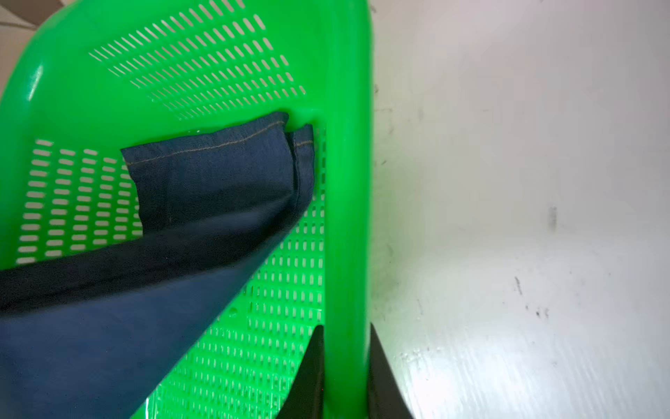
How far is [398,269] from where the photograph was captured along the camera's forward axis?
165mm

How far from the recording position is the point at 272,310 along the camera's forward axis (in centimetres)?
15.9

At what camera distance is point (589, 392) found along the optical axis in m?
0.130

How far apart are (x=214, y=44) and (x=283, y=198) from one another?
0.292 ft

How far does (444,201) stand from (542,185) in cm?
5.7

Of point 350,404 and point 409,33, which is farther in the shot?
point 409,33

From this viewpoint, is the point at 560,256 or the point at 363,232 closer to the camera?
the point at 363,232

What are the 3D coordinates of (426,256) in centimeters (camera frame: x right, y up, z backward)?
(5.8, -3.4, -16.0)

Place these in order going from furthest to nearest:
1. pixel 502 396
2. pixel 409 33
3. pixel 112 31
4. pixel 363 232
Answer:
pixel 409 33, pixel 502 396, pixel 112 31, pixel 363 232

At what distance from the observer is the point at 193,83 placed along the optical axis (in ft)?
0.485

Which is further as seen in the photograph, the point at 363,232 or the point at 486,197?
the point at 486,197

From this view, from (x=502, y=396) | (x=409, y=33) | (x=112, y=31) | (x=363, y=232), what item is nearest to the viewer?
(x=363, y=232)

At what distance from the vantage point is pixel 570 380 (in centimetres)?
13.3

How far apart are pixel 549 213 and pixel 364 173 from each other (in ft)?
0.478

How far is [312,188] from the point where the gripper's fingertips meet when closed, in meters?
0.091

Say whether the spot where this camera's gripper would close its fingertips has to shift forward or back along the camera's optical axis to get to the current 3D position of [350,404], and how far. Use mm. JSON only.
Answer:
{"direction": "back", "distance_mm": 33}

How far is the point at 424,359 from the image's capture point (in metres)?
0.155

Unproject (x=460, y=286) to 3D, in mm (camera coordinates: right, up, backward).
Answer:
(76, -51, -153)

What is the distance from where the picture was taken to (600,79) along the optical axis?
14.1 centimetres

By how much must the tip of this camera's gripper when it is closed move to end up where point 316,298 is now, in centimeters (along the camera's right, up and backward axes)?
(-1.5, -0.6, -5.4)

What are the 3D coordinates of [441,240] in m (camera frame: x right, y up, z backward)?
(0.067, -0.023, -0.159)

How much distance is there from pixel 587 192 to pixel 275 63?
194 millimetres

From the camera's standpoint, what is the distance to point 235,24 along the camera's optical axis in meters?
0.114

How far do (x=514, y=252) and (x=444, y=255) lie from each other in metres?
0.040

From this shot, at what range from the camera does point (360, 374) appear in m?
0.060

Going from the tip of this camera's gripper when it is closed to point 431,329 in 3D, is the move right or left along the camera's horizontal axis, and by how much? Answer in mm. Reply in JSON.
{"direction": "right", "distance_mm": 60}

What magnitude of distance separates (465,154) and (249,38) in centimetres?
14.5
